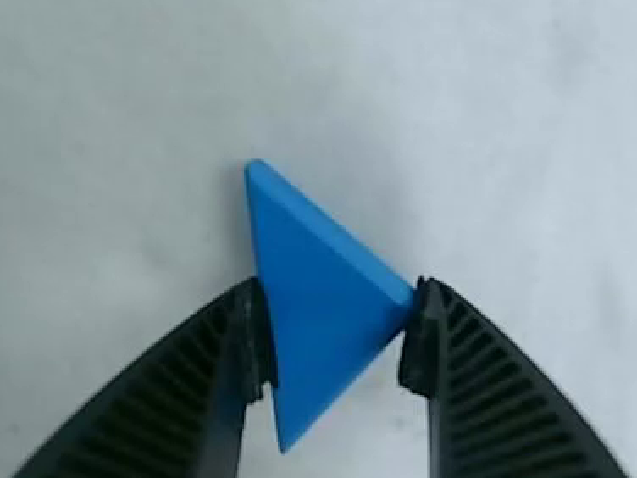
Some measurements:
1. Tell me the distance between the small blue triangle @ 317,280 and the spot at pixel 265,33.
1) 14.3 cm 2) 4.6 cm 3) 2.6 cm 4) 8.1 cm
2)
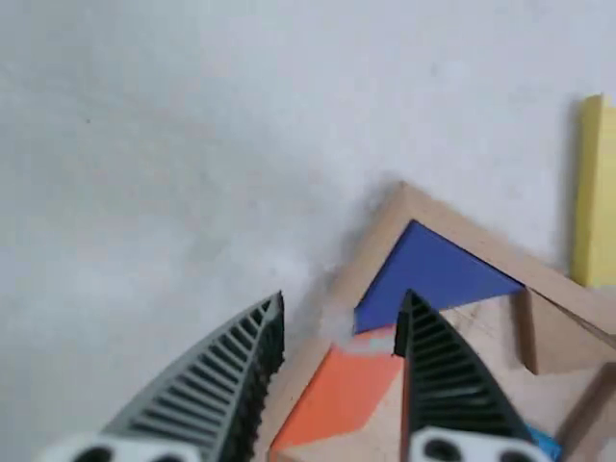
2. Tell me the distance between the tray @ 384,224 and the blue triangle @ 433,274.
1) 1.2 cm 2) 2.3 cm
2)
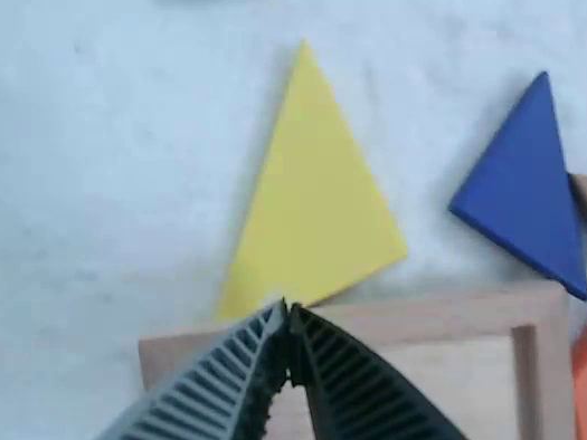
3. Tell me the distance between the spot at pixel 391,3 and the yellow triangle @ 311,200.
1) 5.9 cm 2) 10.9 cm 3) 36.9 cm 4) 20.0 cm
1)
